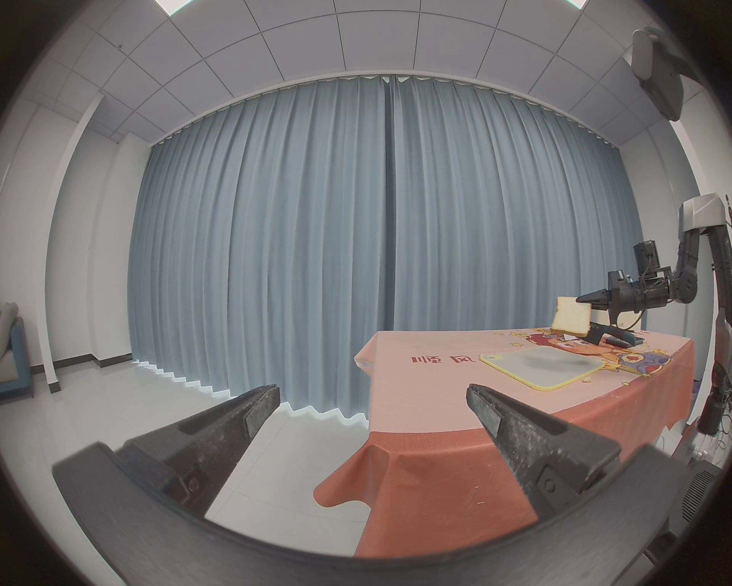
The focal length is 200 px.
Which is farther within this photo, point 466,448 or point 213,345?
point 213,345

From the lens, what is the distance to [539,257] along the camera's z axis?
115.4 centimetres

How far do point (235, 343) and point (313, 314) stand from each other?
683 mm

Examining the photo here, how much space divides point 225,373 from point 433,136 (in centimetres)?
248.4

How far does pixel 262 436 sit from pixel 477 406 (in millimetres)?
1382

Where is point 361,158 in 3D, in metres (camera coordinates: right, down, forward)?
(-0.025, -0.946, 1.232)

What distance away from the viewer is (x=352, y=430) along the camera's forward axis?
1130 millimetres

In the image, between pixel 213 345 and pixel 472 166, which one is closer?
pixel 472 166

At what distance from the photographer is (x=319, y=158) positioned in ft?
4.14

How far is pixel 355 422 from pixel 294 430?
1.336 feet

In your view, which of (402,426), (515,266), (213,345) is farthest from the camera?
(213,345)

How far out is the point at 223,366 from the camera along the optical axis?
1.32m

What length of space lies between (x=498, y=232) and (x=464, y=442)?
1.41m

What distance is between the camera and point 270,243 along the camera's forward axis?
50.70 inches

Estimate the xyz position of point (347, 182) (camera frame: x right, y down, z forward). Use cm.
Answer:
(-12.0, -75.1, 123.5)

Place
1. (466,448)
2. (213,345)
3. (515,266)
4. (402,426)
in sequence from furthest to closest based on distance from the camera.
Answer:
(213,345) > (515,266) > (402,426) > (466,448)

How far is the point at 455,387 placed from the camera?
0.28m

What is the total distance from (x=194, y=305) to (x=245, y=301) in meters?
0.56

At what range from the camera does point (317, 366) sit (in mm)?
1259

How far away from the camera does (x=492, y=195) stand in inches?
46.03

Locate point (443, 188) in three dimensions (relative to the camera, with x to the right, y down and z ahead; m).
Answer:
(0.539, -0.718, 1.217)

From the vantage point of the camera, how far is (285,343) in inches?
50.84

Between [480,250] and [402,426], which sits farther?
[480,250]
